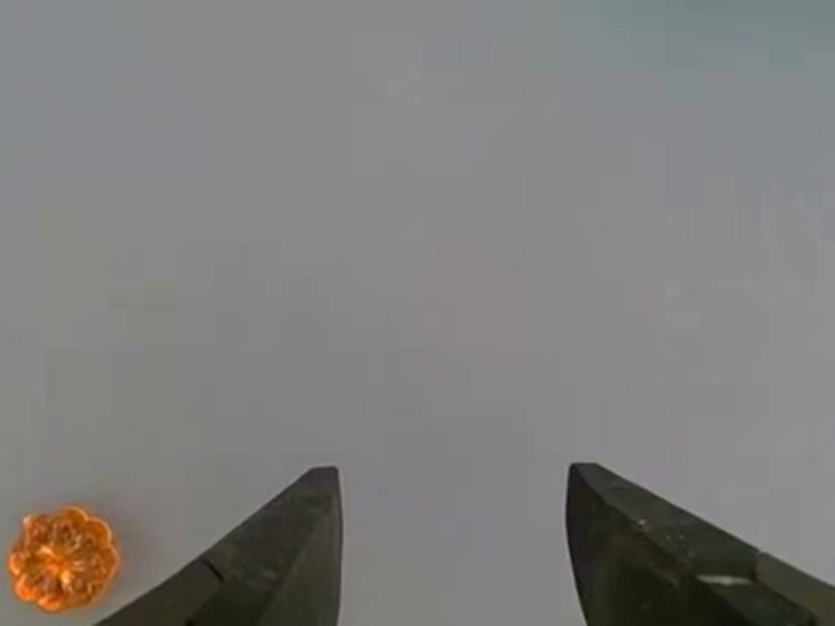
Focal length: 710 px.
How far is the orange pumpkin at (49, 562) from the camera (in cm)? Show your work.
Actual size: about 2.4 cm
Endpoints: (10, 572), (117, 547)
Apparent size = sqrt((117 - 10)^2 + (572 - 547)^2) = 110 px
Depth = focal length * actual size / apparent size = 710 * 2.4 / 110 = 15.5 cm
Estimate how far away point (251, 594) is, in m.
0.067
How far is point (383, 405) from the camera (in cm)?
17.5
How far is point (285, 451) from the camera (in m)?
0.172
